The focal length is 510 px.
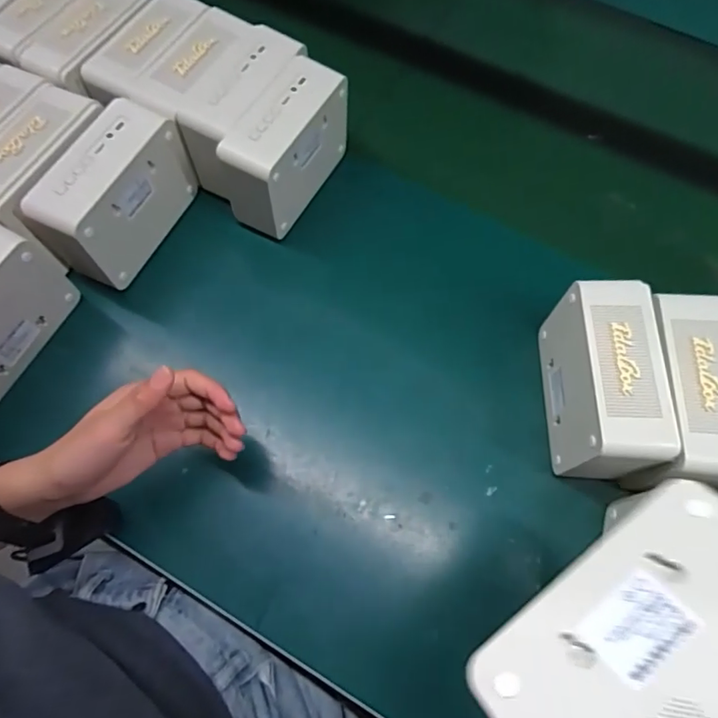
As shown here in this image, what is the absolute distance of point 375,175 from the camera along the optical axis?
1.800 feet

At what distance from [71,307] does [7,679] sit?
12.86 inches

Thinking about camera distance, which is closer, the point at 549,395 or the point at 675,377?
the point at 675,377

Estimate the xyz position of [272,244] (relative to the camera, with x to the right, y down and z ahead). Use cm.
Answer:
(-8.9, -11.7, 51.4)

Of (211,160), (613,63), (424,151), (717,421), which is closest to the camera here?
(717,421)

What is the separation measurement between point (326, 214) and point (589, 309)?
0.917 feet

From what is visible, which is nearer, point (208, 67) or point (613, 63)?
point (208, 67)

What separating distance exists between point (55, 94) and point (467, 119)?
417mm

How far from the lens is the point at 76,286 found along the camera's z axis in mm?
472

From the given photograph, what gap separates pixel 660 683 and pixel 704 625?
30 millimetres

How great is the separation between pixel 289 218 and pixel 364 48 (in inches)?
12.01

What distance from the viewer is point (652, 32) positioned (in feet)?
2.07

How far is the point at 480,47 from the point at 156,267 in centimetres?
49.8

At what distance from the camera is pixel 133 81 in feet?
1.48

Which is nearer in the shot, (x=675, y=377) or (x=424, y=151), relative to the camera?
(x=675, y=377)

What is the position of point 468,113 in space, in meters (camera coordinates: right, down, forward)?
(0.127, -0.286, 0.583)

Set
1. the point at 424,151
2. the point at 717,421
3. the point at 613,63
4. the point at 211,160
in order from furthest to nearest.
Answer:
the point at 613,63 > the point at 424,151 > the point at 211,160 > the point at 717,421

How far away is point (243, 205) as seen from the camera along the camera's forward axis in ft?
1.74

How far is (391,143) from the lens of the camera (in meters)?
0.57

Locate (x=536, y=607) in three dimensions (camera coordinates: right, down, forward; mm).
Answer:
(77, 108, 222)

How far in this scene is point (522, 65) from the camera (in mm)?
664

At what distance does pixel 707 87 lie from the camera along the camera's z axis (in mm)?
648

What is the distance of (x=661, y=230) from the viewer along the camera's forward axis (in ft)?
1.80
